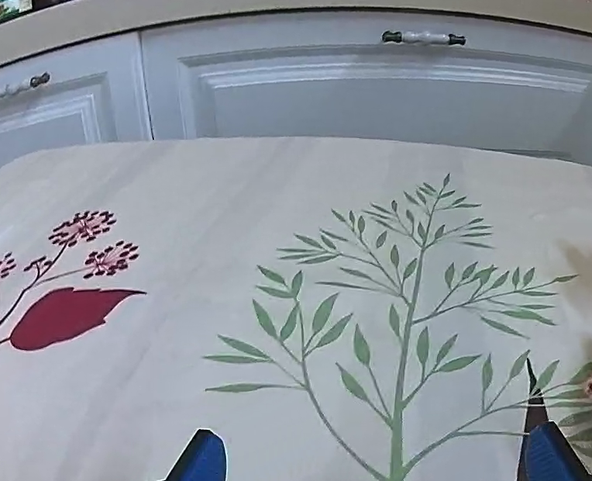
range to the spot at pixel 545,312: 8.7 inches
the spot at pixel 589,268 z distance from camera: 9.9 inches
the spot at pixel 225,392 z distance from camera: 7.5 inches
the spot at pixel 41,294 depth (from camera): 10.6 inches
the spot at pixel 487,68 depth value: 25.4 inches
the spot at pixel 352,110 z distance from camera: 26.4 inches
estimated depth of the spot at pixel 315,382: 7.6 inches
